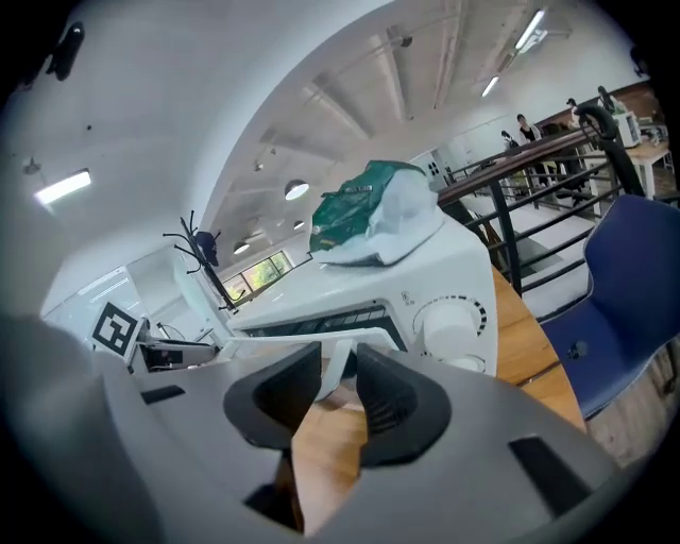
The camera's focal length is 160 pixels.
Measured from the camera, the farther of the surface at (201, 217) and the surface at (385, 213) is the surface at (201, 217).
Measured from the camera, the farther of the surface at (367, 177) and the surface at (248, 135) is the surface at (248, 135).
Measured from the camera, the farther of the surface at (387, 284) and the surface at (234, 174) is the surface at (234, 174).
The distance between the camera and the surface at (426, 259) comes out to nine centimetres.
